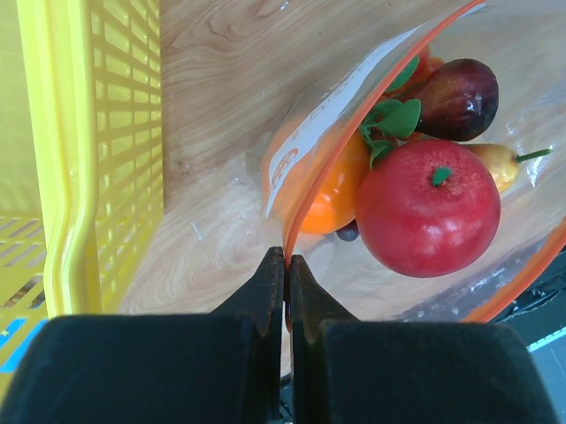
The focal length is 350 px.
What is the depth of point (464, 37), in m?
0.331
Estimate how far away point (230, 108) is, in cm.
33.8
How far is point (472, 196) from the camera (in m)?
0.168
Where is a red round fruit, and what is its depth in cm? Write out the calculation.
Pixel: (423, 229)
Edges: (364, 241), (491, 177)
Size in pixels = sqrt((491 - 364)**2 + (241 - 177)**2) = 142 px
Real size ~ 7.3 cm
Depth = focal length * real size / size in pixels = 350 * 7.3 / 142 = 18.0 cm
